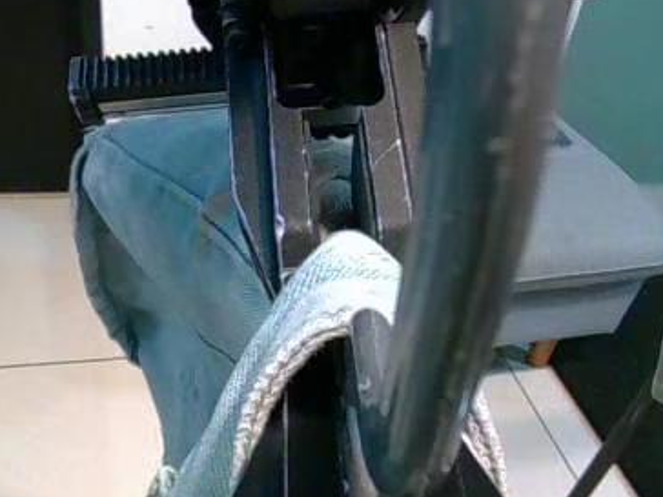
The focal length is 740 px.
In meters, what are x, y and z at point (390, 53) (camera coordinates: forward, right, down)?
(0.133, 0.010, -0.035)

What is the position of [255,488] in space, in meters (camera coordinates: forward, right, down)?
(0.073, -0.008, 0.024)

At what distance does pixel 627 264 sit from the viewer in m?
0.998

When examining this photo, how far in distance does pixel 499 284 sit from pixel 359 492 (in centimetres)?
2.6

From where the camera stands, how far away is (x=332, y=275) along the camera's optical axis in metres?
0.097

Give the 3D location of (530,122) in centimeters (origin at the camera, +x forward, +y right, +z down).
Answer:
(6.2, 1.6, -1.0)

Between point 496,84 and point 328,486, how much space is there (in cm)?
4.1

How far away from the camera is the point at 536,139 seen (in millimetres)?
63

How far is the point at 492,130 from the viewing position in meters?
0.061

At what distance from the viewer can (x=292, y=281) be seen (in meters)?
0.100

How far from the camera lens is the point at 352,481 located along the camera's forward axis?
0.239 feet

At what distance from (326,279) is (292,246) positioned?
1.7cm

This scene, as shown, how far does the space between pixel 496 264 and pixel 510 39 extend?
1.9cm

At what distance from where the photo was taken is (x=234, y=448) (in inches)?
3.27

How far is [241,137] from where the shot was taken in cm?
12.6

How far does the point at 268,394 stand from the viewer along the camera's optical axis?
0.266 ft
